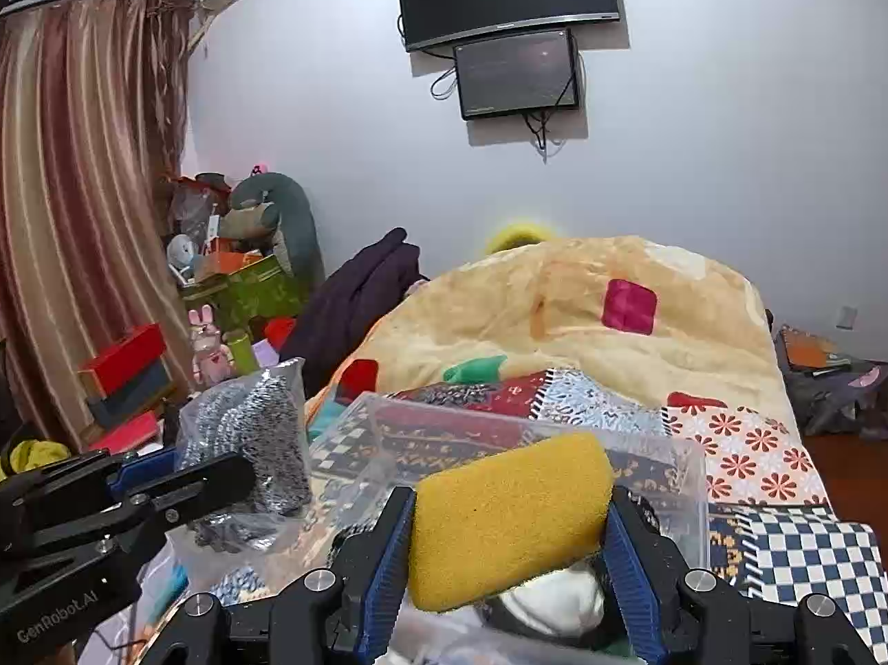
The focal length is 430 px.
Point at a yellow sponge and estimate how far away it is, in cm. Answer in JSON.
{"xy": [496, 522], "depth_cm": 10.5}
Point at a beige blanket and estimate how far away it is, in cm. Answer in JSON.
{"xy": [546, 305], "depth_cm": 67.7}
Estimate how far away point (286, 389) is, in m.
0.15
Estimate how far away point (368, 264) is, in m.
0.91
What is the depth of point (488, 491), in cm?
10.7
